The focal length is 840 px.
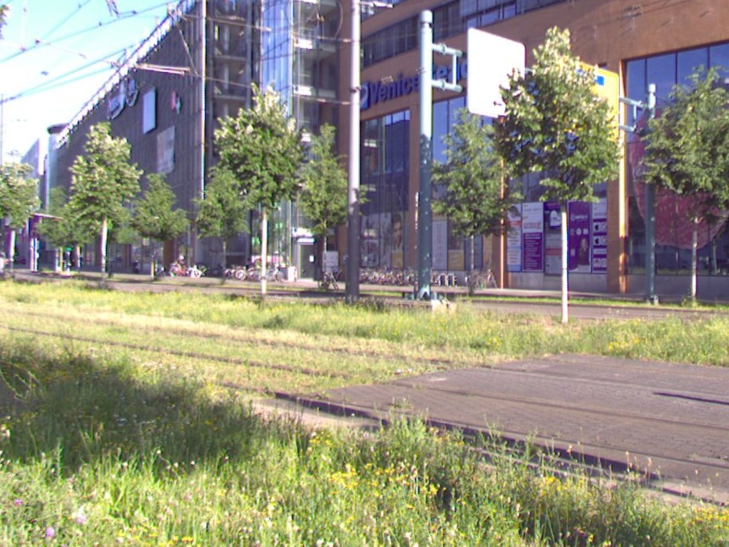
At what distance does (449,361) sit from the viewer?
1333 centimetres

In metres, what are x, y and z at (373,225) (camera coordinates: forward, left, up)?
(54.66, -0.73, 3.00)

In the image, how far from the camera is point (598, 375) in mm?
11671

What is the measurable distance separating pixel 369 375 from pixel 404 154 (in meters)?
40.0

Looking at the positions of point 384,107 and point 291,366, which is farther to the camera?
point 384,107

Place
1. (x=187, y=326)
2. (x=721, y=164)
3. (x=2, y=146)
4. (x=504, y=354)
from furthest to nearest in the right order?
(x=2, y=146) > (x=721, y=164) > (x=187, y=326) > (x=504, y=354)

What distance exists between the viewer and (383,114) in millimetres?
52932

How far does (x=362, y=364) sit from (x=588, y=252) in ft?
91.2

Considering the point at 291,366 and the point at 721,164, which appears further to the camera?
the point at 721,164

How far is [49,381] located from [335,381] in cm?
345

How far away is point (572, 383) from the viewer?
35.7ft

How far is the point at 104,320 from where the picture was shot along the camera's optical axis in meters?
23.5

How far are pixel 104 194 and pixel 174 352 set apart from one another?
63.9 feet

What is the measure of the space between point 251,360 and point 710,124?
1894cm

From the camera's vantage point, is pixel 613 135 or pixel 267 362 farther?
pixel 613 135

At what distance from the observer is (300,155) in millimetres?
25746

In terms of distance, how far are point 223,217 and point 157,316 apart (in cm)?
2654

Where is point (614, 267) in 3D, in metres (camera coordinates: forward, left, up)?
(37.38, -11.37, 0.21)

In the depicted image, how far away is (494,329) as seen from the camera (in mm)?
16775

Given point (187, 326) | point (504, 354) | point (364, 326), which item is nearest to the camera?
point (504, 354)

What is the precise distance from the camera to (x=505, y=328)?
17.1 m

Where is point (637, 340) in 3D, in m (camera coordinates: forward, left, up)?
(13.83, -4.61, -1.10)

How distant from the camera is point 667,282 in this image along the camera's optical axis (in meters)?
35.7
